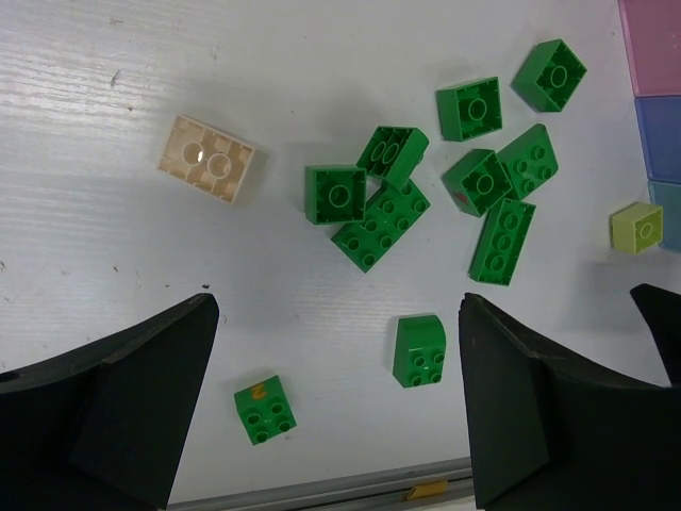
Cropping away the half of the image without the cream brick at [206, 161], which half would be kept, left or right? Format: JSON
=> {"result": "left"}
If the cream brick at [206, 161] drifted to the right in the image, would it gain clearance from the green legos at [382, 214]? Format: JSON
=> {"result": "no"}
